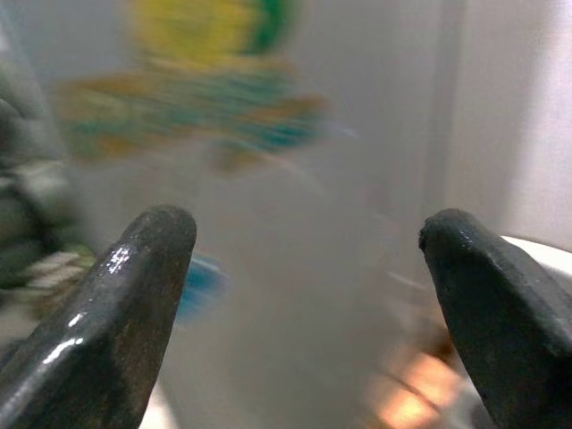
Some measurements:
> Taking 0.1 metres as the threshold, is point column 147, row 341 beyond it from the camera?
No.
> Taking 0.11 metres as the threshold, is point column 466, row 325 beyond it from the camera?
No.
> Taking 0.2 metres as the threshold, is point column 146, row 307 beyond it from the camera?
No.
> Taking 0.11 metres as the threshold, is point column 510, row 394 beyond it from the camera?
No.
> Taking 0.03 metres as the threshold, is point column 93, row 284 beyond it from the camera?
Yes.
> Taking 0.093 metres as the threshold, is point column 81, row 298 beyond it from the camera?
No.
